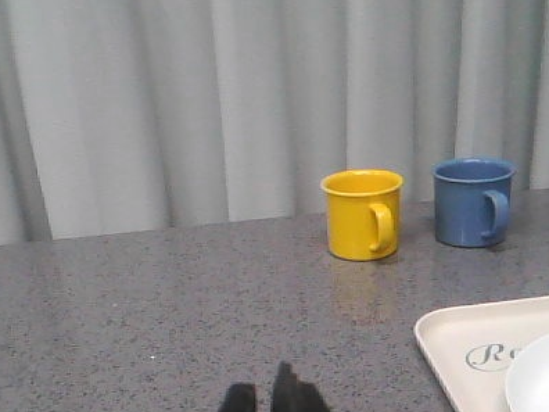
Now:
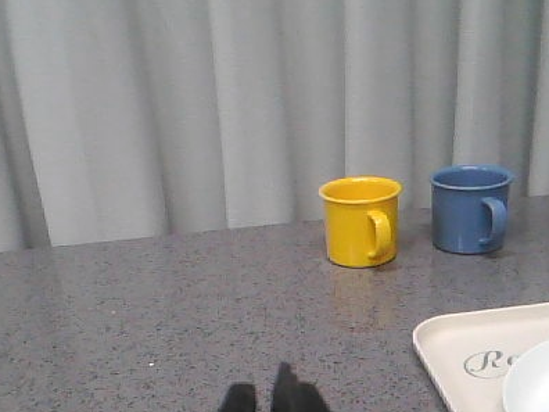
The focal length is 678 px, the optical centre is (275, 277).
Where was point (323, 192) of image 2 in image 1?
[325, 185]
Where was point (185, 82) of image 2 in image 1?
[186, 75]
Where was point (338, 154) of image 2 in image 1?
[340, 147]
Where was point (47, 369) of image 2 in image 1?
[49, 362]
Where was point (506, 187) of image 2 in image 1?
[508, 180]
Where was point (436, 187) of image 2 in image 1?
[438, 180]
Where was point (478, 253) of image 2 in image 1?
[481, 246]
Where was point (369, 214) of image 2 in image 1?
[371, 207]
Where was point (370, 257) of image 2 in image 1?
[372, 250]
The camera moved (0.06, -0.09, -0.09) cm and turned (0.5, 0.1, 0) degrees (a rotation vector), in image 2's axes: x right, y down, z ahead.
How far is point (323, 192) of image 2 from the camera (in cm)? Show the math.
In image 1: (325, 185)
Lens distortion: small
Corrected for the turn = (325, 185) rotated by (-0.5, -0.1, 0) degrees = (324, 191)
Parallax in x = 324 - 323 = 1 px, too small to triangulate
Depth by eye ~ 64.8 cm
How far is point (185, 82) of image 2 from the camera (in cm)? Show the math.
In image 1: (186, 75)
Lens distortion: small
Corrected for the turn = (186, 75) rotated by (-0.5, -0.1, 0) degrees = (185, 81)
Parallax in y = 81 - 82 = -1 px, too small to triangulate
Depth by eye ~ 71.5 cm
